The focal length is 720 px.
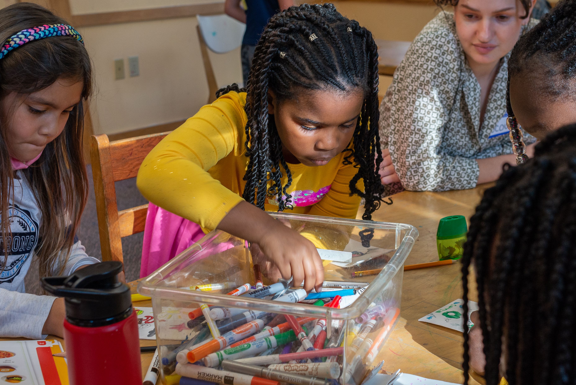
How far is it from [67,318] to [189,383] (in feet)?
0.78

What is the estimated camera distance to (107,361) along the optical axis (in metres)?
0.69

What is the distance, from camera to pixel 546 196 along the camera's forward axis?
551 millimetres

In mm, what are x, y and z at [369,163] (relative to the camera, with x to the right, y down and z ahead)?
(162, -57, 1434)

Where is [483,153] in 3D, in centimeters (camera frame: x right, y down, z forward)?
(53, -10, 194)

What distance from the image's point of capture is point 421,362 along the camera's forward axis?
95 centimetres

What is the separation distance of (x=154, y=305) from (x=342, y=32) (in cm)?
64

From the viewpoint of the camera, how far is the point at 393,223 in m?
1.22

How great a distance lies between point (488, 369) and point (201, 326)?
1.21 ft

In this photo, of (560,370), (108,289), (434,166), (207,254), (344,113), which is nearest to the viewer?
(560,370)

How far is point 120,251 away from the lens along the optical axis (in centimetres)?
149

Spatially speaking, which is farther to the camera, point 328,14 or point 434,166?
point 434,166

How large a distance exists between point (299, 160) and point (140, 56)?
10.5 ft

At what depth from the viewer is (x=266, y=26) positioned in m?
1.33

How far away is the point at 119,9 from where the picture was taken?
4193 millimetres

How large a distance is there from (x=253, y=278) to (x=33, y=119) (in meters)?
0.50

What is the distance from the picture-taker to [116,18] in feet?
13.6

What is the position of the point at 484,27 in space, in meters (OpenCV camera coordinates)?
(0.50, -0.42, 1.81)

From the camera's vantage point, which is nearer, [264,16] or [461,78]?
[461,78]

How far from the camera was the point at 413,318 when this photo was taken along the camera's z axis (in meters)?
1.07

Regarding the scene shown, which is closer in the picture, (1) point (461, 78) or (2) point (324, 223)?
(2) point (324, 223)

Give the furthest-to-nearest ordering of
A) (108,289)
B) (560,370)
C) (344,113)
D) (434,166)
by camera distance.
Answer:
1. (434,166)
2. (344,113)
3. (108,289)
4. (560,370)

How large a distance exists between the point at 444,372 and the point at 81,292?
1.61 ft
